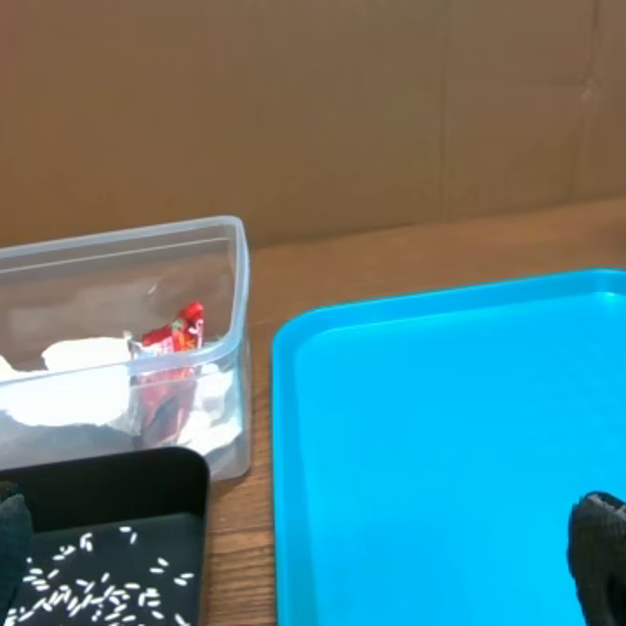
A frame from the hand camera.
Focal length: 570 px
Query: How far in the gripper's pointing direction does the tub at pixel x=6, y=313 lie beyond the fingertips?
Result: 12.8 in
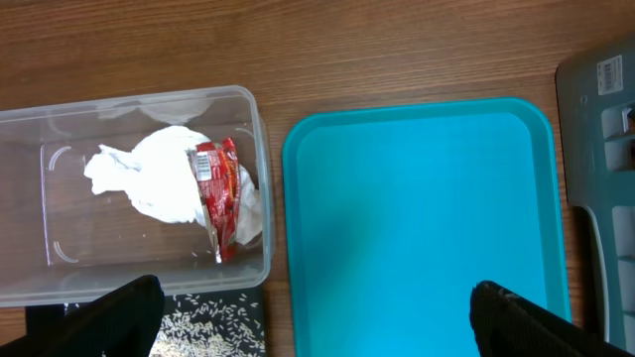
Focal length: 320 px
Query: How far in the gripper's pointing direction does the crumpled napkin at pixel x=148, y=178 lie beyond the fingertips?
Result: 10.2 in
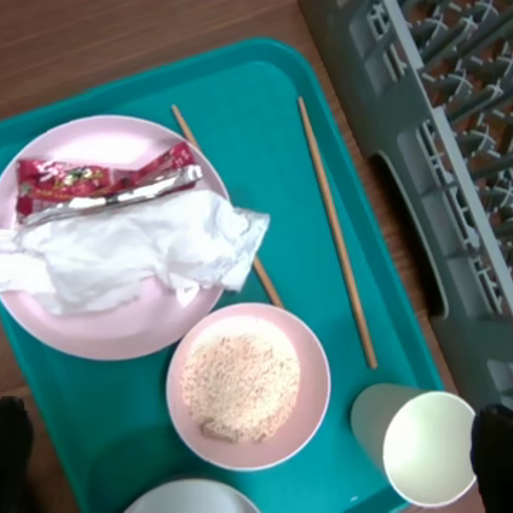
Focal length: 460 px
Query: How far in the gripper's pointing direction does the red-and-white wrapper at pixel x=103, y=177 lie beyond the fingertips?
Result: 10.9 in
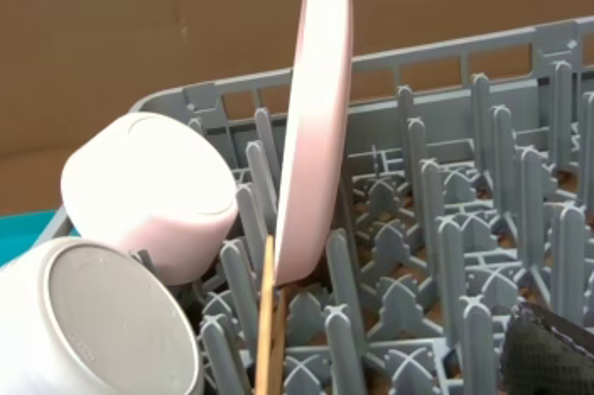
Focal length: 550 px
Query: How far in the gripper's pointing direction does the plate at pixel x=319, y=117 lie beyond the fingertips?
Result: 5.6 in
